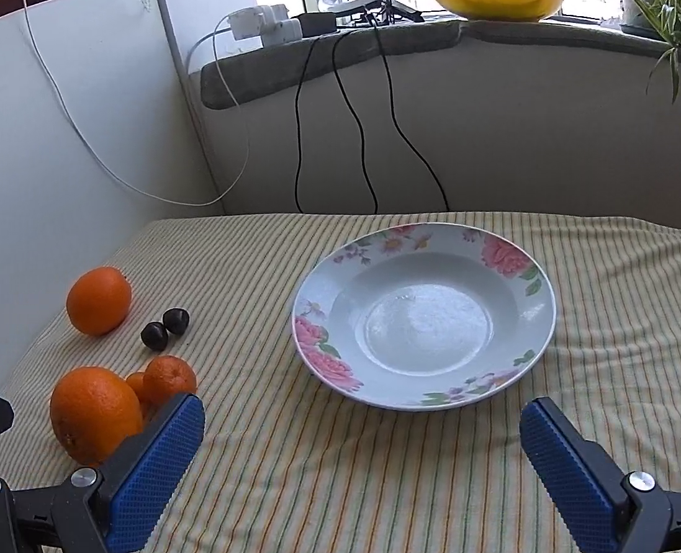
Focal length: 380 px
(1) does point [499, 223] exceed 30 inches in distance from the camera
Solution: no
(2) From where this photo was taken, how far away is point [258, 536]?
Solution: about 16.9 centimetres
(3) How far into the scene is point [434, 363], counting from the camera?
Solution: about 24.0 centimetres
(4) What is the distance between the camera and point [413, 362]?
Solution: about 24.5 centimetres
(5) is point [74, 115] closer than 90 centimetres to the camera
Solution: yes
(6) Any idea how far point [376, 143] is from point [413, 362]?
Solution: about 37.1 centimetres
